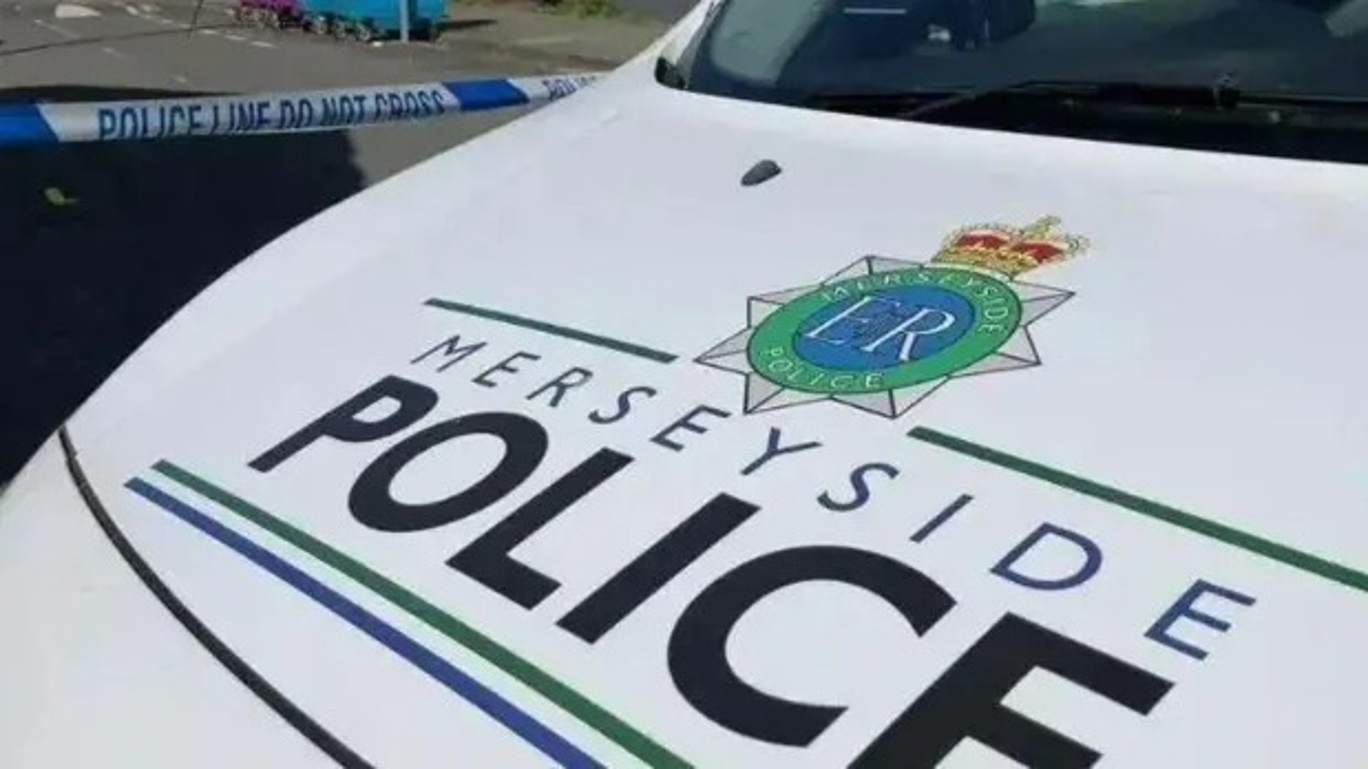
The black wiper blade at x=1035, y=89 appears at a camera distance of 2.37 m.
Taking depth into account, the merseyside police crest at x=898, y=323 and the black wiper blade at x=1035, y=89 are 0.43 m apart.
